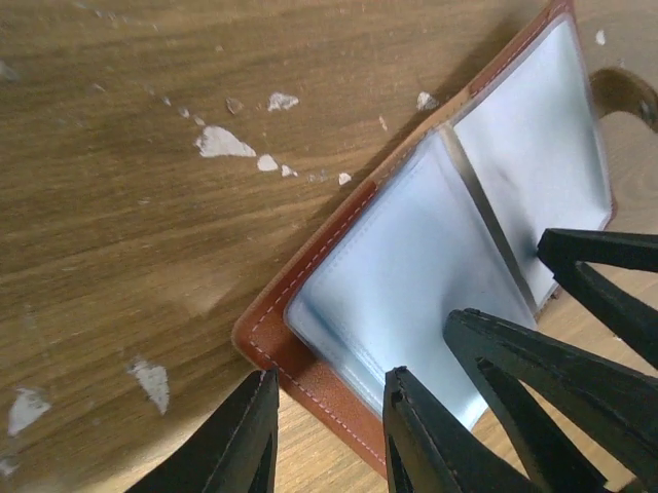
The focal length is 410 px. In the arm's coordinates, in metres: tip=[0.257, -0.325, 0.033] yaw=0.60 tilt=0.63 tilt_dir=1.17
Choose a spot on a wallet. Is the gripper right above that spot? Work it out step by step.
Wallet: pixel (435, 236)
Where the gripper would land: (296, 369)
Error right in the image ≈ 0.050 m
Error up in the image ≈ 0.034 m
Image right, in the arm's axes = (cos(yaw), sin(yaw)) = (cos(0.60), sin(0.60)) = (0.825, 0.565)
Image up, in the arm's axes = (-sin(yaw), cos(yaw)) = (-0.565, 0.825)
Move = error right · image right + error up · image up = 0.050 · (0.825, 0.565) + 0.034 · (-0.565, 0.825) = (0.022, 0.056) m
New position = tip + move = (0.257, -0.325) + (0.022, 0.056) = (0.279, -0.269) m
Distance to move = √(0.022² + 0.056²) = 0.060 m
Lined up (within 0.02 m)? 0.060 ≥ 0.02, so no
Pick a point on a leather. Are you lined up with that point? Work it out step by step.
Leather: pixel (263, 338)
Where the gripper would land: (296, 369)
Error right in the image ≈ -0.009 m
Error up in the image ≈ 0.010 m
Image right, in the arm's axes = (cos(yaw), sin(yaw)) = (cos(0.60), sin(0.60)) = (0.825, 0.565)
Image up, in the arm's axes = (-sin(yaw), cos(yaw)) = (-0.565, 0.825)
Move = error right · image right + error up · image up = -0.009 · (0.825, 0.565) + 0.010 · (-0.565, 0.825) = (-0.013, 0.003) m
New position = tip + move = (0.257, -0.325) + (-0.013, 0.003) = (0.244, -0.322) m
Distance to move = √((-0.013)² + 0.003²) = 0.013 m
Lined up (within 0.02 m)? 0.013 < 0.02, so yes
